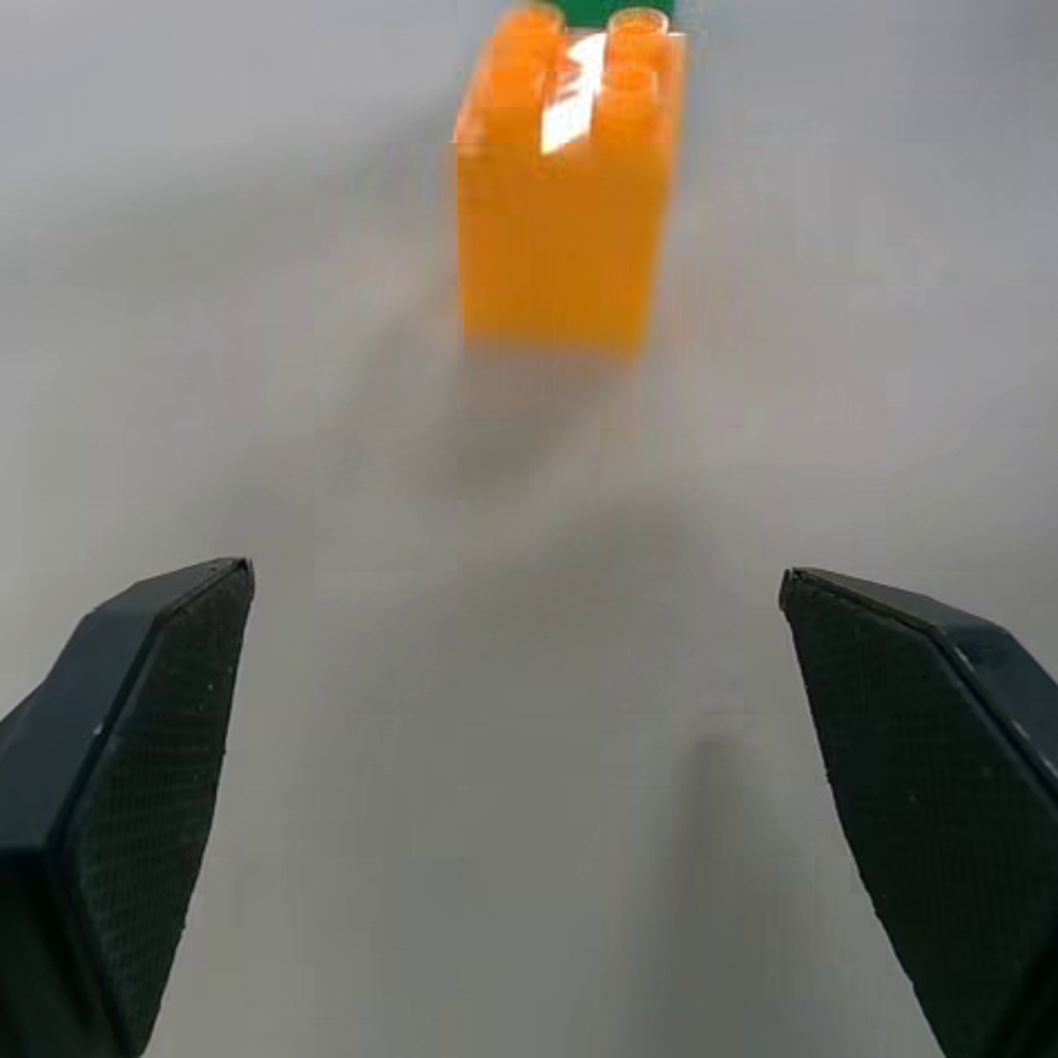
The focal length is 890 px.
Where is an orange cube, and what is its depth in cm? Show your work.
Position in the image: (570, 181)
Endpoints: (455, 161), (671, 183)
Size in pixels = √((671 - 455)² + (183 - 161)²) = 217 px
Real size ≈ 3.6 cm
Depth = focal length · real size / size in pixels = 890 · 3.6 / 217 = 14.8 cm
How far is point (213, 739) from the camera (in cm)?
8.6
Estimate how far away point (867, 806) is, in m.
0.083
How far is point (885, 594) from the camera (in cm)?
8.7
